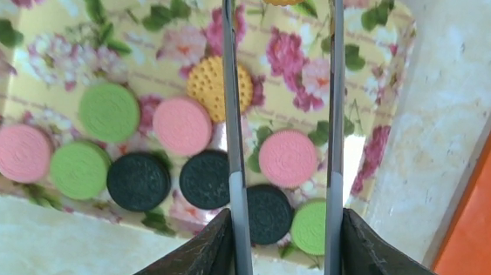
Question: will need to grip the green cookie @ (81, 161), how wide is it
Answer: 1.7 in

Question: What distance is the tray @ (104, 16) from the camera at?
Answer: 10.9 in

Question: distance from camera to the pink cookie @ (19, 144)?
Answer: 11.0 in

